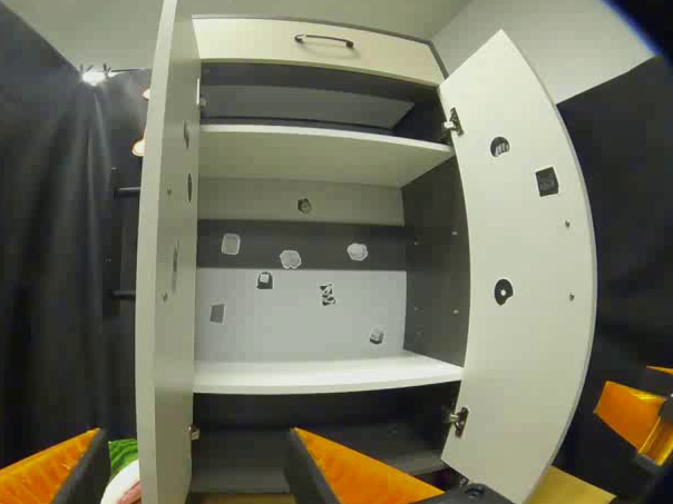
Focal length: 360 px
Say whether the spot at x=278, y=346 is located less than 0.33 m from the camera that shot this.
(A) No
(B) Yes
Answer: A
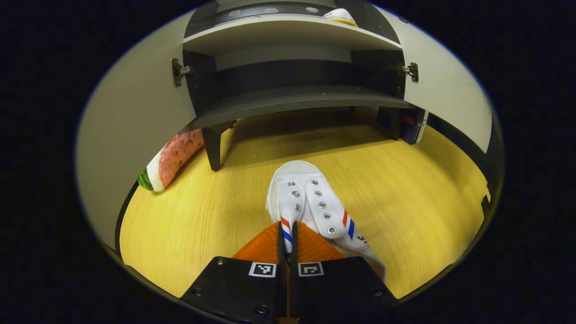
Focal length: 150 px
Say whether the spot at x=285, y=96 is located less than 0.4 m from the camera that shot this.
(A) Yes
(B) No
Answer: A
